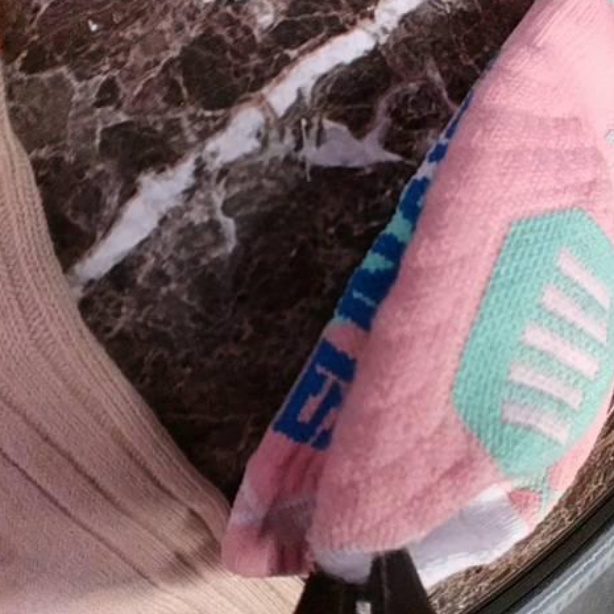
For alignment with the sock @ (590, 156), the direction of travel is right.
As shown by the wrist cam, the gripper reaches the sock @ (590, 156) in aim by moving up.
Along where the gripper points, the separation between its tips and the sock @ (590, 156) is 1.0 inches.
